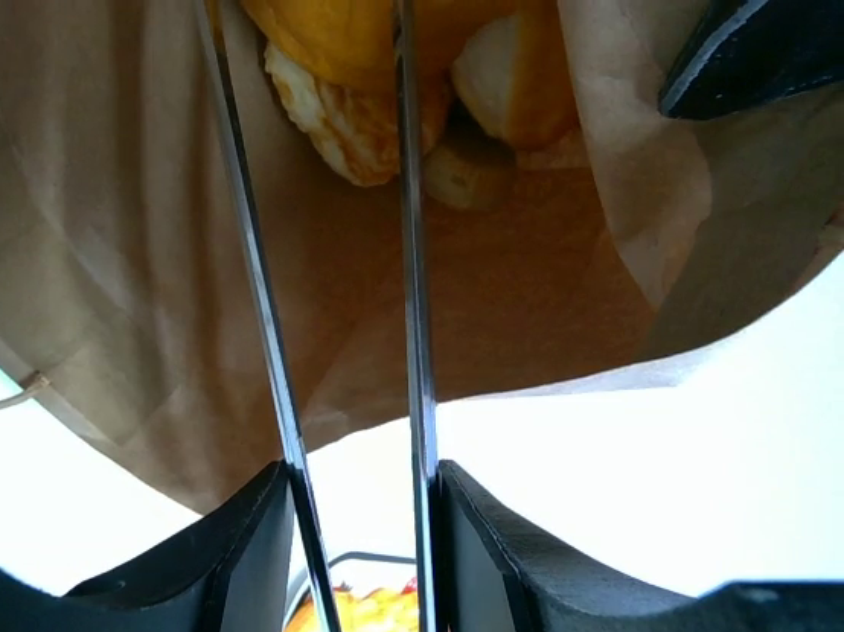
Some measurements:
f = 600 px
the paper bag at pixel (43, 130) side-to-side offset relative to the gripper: left by 0.118m
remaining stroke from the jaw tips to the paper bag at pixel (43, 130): 0.127m
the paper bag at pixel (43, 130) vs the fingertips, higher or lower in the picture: higher
